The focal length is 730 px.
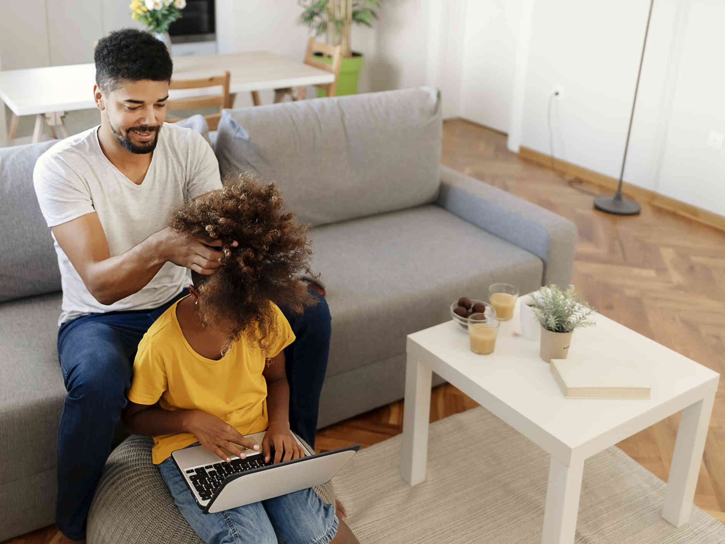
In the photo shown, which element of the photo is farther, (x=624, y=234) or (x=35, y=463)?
(x=624, y=234)

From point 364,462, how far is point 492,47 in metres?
3.90

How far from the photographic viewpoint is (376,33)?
593 cm

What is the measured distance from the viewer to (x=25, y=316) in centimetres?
199

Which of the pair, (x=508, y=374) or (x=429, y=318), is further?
(x=429, y=318)

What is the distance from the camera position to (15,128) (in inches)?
144

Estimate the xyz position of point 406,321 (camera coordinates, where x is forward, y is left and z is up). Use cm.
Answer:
(217, -13, -15)

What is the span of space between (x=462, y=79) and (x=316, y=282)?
3997mm

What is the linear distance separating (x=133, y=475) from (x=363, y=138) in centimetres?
144

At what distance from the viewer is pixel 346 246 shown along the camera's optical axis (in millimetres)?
2445

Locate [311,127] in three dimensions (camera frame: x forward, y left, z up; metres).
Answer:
(2.48, 0.17, 0.49)

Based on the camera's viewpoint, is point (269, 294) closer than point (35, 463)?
Yes

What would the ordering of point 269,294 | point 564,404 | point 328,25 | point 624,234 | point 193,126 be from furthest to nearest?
1. point 328,25
2. point 624,234
3. point 193,126
4. point 564,404
5. point 269,294

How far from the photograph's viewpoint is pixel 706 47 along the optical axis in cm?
360

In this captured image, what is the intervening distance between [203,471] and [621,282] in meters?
2.26

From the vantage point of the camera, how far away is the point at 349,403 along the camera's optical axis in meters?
2.17

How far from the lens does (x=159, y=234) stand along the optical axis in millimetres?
1411

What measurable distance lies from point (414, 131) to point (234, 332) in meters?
1.50

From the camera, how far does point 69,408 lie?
1.53 meters

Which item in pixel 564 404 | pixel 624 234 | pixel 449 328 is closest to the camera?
pixel 564 404

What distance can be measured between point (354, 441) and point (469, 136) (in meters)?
3.55

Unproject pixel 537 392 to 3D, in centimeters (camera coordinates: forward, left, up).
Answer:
(165, -39, -27)

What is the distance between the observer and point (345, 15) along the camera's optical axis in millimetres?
5340
